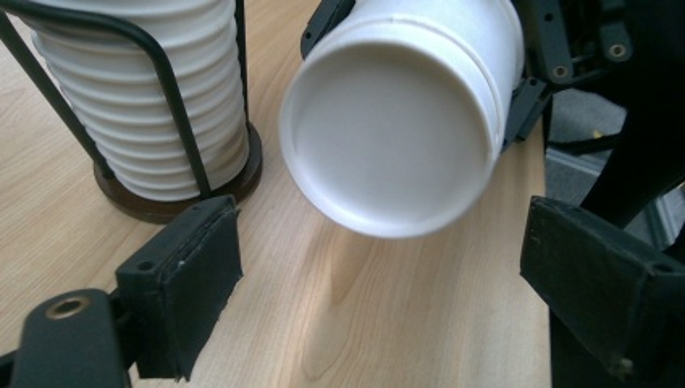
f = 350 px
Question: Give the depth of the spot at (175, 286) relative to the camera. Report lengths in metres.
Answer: 0.065 metres.

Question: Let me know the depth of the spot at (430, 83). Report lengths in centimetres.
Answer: 9.2 centimetres.

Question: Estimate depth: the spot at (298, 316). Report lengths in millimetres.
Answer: 197 millimetres.

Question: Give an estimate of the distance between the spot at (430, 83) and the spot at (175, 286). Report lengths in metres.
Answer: 0.077 metres.

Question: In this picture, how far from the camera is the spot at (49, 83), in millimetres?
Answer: 162 millimetres.

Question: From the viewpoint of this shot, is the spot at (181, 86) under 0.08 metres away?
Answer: No.

